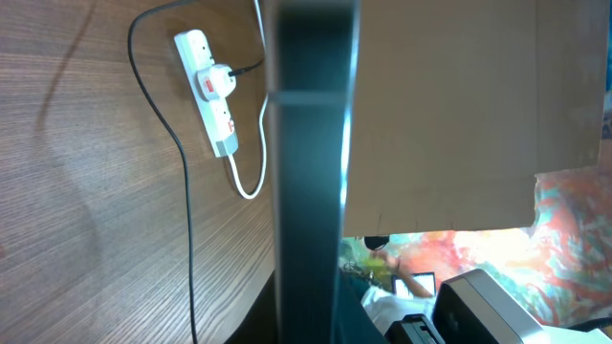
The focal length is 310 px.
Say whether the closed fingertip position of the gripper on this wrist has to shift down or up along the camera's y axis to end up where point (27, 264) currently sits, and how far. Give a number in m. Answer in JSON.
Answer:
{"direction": "down", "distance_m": 0.043}

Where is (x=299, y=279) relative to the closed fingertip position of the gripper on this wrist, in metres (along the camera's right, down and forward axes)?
(0.000, -0.014, -0.038)

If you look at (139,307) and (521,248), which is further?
(521,248)

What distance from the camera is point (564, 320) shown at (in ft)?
8.121

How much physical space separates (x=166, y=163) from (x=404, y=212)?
0.715m

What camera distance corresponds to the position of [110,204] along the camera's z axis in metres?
0.337

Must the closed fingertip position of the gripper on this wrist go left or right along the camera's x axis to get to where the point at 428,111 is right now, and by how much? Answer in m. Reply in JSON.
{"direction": "right", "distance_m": 0.333}

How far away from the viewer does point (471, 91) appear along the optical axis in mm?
812

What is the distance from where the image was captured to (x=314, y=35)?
0.044 m

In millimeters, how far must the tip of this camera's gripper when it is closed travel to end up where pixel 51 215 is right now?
295

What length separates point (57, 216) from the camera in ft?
0.931

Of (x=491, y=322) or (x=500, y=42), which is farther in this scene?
(x=500, y=42)

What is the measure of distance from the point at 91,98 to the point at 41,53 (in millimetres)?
56

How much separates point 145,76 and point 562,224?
289.8 cm

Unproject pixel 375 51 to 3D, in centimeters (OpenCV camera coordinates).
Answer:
(18.0, -32.0, 81.2)

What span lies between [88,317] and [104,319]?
0.019m

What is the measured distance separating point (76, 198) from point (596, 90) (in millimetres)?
1103

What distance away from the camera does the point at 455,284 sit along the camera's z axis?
0.153 metres

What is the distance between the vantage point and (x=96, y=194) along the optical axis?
12.65 inches

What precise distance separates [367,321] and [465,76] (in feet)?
2.923

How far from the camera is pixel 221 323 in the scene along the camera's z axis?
20.02 inches

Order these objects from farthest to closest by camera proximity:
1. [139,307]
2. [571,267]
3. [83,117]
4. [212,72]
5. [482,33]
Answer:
[571,267]
[482,33]
[212,72]
[139,307]
[83,117]

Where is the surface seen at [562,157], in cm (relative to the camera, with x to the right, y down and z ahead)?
(69.5, -4.3, 83.2)

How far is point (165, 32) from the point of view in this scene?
0.448 meters

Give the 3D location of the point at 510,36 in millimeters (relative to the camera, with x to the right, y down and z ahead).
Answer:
(511, -342, 770)

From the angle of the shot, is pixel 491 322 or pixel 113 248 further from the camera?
pixel 113 248

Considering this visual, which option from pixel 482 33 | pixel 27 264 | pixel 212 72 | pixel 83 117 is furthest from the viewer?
pixel 482 33
